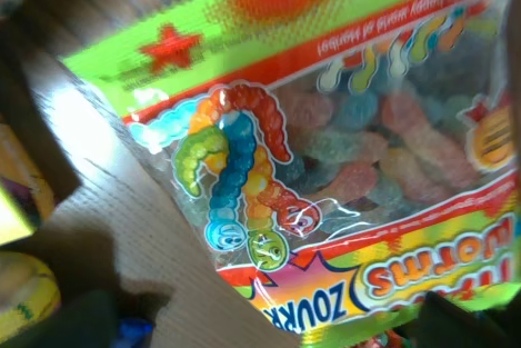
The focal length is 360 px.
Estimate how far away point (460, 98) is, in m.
0.125
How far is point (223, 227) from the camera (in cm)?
13.4
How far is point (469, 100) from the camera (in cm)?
12.6
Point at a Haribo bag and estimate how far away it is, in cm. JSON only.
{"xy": [307, 93], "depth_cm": 11.8}
